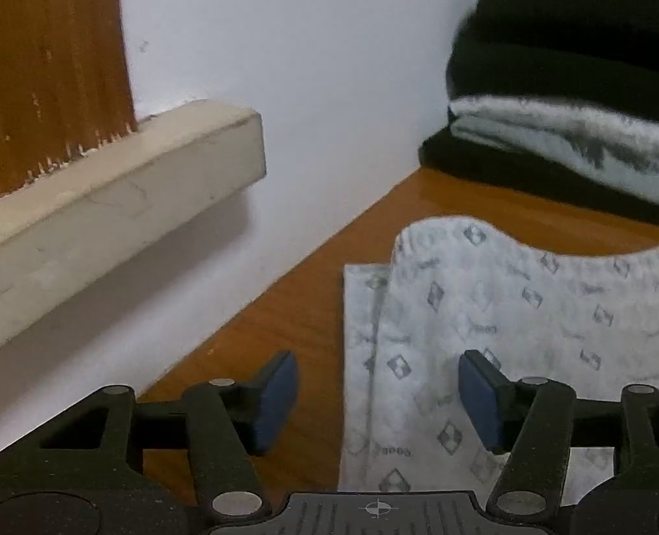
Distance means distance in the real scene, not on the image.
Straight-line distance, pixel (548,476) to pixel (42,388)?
I'd say 184 mm.
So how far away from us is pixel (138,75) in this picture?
155 mm.
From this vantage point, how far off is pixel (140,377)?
About 200 mm from the camera.
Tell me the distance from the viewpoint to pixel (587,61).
Maybe 336 mm.
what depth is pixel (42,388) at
Around 167 mm.
